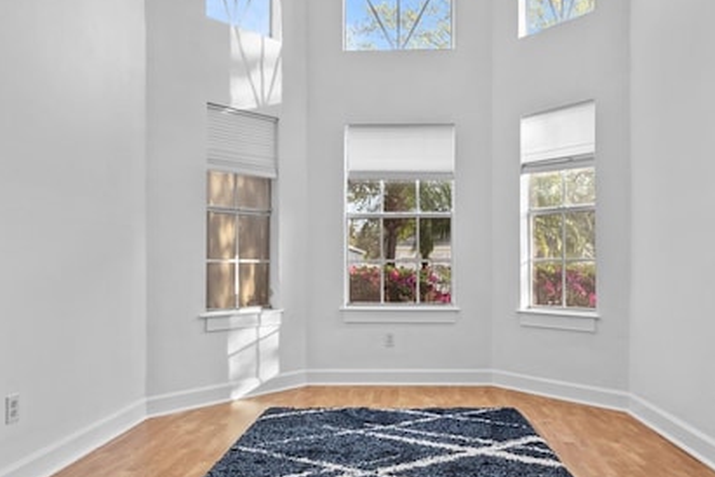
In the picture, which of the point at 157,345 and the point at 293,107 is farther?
the point at 293,107

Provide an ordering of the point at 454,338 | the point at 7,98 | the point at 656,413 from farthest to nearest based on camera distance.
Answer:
the point at 454,338, the point at 656,413, the point at 7,98

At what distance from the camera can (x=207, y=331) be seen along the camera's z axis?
14.6 ft

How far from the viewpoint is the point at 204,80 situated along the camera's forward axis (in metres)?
4.51

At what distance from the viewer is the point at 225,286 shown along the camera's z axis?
4.70m

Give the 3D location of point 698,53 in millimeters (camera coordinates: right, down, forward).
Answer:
(1834, -995, 3203)

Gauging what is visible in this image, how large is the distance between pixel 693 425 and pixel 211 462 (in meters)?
2.58

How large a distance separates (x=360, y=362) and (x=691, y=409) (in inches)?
104

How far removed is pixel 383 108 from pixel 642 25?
2.08m

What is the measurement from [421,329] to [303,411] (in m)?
1.39

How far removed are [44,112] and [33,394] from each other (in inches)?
54.3

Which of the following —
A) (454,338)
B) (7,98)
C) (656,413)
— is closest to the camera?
(7,98)

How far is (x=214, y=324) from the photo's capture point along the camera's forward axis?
449 centimetres

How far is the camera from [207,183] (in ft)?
15.0

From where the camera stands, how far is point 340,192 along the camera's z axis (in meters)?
5.16

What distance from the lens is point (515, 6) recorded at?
4.93 m

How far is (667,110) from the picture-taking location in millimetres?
3582

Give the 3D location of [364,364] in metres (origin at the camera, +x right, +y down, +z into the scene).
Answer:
(0.06, 1.07, 5.13)

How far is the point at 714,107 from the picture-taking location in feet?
9.94

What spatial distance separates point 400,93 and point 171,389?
2954 mm

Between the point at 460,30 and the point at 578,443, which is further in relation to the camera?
the point at 460,30

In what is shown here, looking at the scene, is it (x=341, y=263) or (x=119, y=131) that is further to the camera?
(x=341, y=263)

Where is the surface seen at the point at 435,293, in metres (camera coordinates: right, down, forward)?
(0.68, 0.47, 5.20)
